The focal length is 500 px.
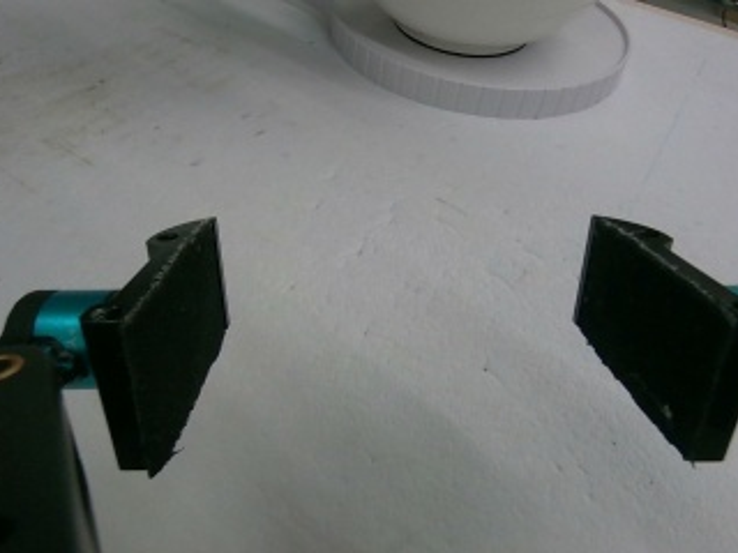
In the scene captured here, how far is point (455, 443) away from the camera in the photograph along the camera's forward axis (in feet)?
0.440

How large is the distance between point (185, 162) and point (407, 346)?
0.119 meters

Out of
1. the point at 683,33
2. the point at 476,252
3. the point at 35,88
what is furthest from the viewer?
the point at 683,33

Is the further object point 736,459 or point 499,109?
point 499,109

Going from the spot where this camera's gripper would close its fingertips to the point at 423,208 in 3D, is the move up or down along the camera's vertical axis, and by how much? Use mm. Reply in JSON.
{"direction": "up", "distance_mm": 33}

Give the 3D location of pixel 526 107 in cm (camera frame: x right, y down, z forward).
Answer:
(7.5, -8.0, 23.7)

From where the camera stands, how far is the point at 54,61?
243 millimetres

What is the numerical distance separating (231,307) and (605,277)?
10.7cm

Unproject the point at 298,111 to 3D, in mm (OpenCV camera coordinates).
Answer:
(-32, -76, 230)

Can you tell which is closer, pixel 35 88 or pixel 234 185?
pixel 234 185

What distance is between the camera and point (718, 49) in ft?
1.017

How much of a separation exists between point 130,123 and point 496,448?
195 millimetres

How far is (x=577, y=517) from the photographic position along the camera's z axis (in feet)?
0.407

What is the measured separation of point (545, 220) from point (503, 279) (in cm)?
3.8

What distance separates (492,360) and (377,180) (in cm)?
8.9

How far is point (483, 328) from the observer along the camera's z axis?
0.523 ft

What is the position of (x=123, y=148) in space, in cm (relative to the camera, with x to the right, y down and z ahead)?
(-10.1, -5.2, 20.3)

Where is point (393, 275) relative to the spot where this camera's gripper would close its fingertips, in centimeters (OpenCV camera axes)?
(0.1, -0.7, 5.8)

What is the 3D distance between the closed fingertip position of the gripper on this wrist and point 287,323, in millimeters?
54

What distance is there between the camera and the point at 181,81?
0.239 meters

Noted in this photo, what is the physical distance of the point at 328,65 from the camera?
0.259 metres

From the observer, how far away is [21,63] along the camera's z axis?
240 mm

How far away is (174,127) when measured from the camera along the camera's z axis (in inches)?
8.45

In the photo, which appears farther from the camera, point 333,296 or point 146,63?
point 146,63

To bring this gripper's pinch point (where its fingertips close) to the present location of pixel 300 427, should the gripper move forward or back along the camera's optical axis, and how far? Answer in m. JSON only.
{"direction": "forward", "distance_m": 0.021}

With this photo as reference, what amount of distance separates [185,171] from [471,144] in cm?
12.3

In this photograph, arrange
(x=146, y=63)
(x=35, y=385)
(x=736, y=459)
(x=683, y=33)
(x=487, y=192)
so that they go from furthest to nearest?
(x=683, y=33) → (x=146, y=63) → (x=487, y=192) → (x=736, y=459) → (x=35, y=385)
